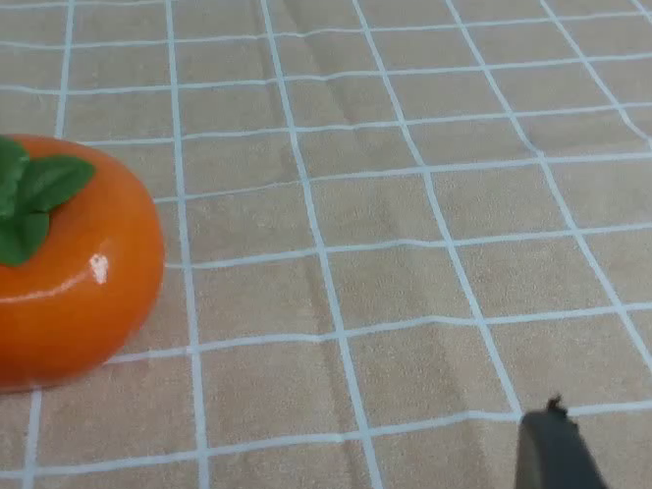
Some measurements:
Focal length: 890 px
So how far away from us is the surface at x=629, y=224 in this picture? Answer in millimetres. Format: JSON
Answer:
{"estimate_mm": 335}
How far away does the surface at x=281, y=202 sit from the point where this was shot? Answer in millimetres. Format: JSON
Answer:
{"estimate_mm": 339}
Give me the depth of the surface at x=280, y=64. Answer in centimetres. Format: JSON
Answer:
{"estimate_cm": 41.4}
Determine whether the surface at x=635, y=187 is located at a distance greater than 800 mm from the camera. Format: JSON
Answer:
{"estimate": false}
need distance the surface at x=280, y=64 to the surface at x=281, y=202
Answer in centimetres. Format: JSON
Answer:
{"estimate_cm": 10.2}
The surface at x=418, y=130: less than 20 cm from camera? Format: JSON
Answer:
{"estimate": false}
